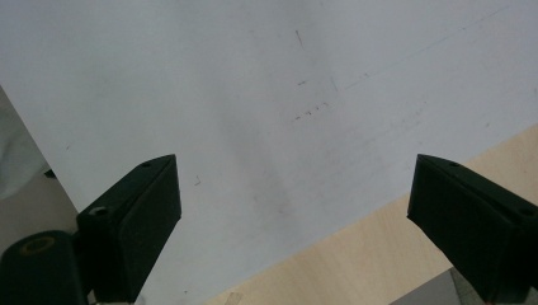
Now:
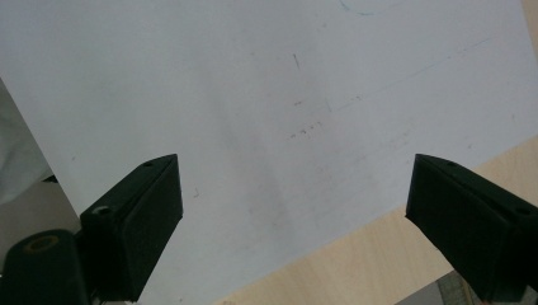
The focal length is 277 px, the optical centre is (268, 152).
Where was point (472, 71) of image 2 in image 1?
[489, 43]
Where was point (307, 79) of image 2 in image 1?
[311, 57]
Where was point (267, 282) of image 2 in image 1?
[274, 272]
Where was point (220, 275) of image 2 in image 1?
[225, 265]
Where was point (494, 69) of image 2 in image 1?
[513, 40]
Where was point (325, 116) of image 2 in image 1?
[331, 96]
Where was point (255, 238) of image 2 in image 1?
[261, 226]
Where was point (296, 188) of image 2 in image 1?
[302, 173]
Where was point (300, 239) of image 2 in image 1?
[307, 227]
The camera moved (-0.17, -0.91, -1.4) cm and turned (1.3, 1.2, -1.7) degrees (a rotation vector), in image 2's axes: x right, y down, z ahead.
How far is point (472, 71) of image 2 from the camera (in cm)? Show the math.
Same point in image 1: (489, 43)
Lens distortion: small
Corrected for the turn = (489, 43) rotated by (-1.3, -1.2, 1.7) degrees = (481, 58)
Disparity in y = 58 - 71 = -13 px
Pixels from centre = 58 - 152 = -94 px
Depth = (focal length * move down - pixels from centre * move ahead) / disparity = (277 * (-0.91) - (-94) * (-1.4)) / (-13) = (-252.07 - 131.6) / (-13) = -383.67 / (-13) = 29.5 cm
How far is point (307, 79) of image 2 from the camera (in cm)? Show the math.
Same point in image 1: (311, 57)
Lens distortion: small
Corrected for the turn = (311, 57) rotated by (-1.3, -1.2, 1.7) degrees = (307, 65)
Disparity in y = 65 - 79 = -14 px
Pixels from centre = 65 - 152 = -87 px
Depth = (focal length * move down - pixels from centre * move ahead) / disparity = (277 * (-0.91) - (-87) * (-1.4)) / (-14) = (-252.07 - 121.8) / (-14) = -373.87 / (-14) = 26.7 cm
